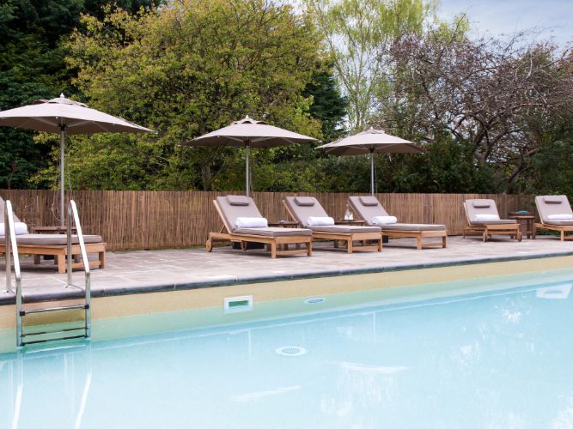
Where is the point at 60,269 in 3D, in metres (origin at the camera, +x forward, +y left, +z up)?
(5.86, 2.41, -0.59)

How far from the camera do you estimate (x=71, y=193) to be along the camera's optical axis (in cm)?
860

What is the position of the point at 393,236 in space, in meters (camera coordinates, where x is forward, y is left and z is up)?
(9.99, -1.92, -0.39)

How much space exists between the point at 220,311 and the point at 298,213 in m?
4.41

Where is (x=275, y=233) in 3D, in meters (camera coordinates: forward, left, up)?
(7.90, 0.16, -0.28)

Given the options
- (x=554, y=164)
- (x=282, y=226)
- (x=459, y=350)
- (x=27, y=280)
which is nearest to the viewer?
(x=459, y=350)

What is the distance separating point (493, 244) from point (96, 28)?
11374 millimetres

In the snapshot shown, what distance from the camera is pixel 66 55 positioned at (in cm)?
1954

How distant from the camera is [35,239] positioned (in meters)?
5.97

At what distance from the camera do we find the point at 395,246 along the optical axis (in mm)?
10261

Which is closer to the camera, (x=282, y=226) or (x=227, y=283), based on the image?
(x=227, y=283)

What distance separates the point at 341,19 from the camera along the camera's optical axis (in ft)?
73.8

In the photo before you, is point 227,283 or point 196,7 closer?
point 227,283

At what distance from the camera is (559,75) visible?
14.4m

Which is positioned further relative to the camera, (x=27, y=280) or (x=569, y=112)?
(x=569, y=112)

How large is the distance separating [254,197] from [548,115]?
8.63 metres

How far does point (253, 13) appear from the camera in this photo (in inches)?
493

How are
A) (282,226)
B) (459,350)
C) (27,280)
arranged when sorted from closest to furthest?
1. (459,350)
2. (27,280)
3. (282,226)

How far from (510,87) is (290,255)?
9095mm

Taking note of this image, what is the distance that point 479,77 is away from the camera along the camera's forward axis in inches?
587

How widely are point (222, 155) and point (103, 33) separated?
26.7 feet

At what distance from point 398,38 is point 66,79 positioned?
11.7 m

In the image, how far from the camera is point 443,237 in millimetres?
9809
